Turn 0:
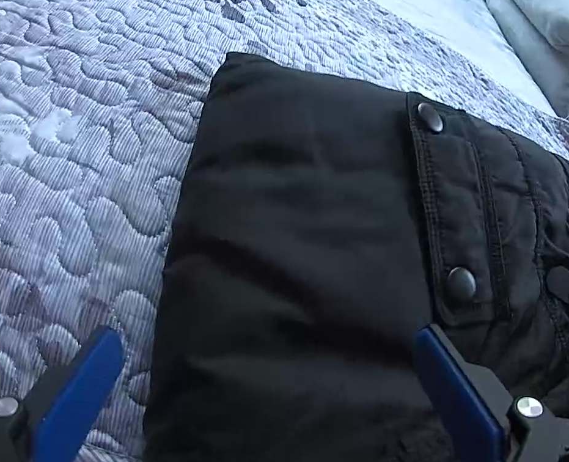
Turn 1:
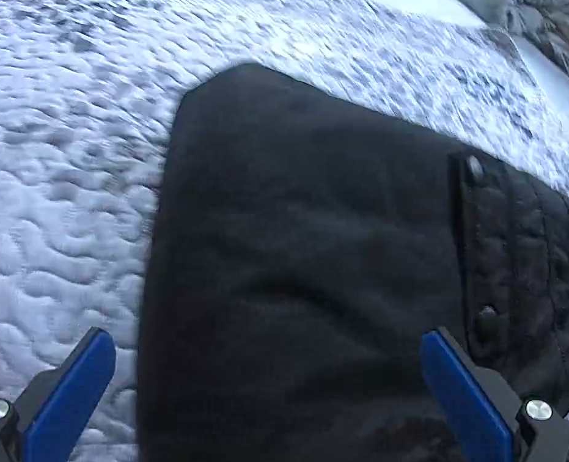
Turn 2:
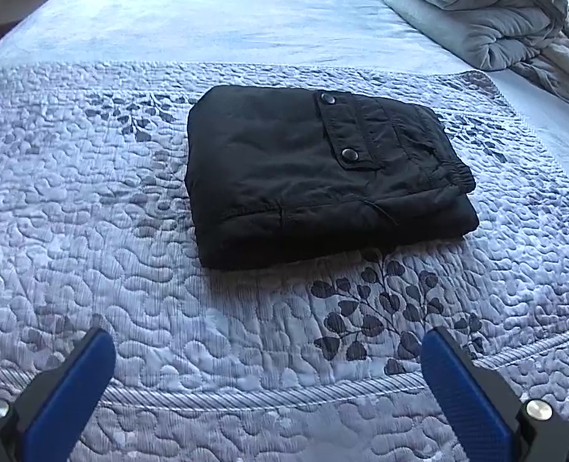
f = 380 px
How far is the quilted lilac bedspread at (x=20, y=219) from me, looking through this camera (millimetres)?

354mm

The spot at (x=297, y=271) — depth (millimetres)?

378mm

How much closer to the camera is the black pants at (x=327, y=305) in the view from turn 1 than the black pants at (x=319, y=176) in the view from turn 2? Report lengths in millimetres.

210mm

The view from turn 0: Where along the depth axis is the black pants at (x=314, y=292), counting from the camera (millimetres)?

149mm

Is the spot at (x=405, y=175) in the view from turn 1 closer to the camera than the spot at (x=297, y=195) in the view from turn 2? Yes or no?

Yes

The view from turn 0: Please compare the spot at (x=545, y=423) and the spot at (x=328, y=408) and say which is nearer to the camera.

The spot at (x=545, y=423)

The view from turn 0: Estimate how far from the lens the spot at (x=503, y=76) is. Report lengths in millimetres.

666mm

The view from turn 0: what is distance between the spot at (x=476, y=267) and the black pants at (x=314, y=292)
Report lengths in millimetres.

91mm

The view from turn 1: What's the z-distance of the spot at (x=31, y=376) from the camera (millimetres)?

154mm

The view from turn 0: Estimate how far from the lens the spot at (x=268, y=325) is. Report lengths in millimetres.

142mm

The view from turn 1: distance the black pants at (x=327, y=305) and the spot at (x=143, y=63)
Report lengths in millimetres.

282mm

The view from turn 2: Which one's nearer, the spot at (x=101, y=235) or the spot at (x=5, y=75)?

The spot at (x=101, y=235)

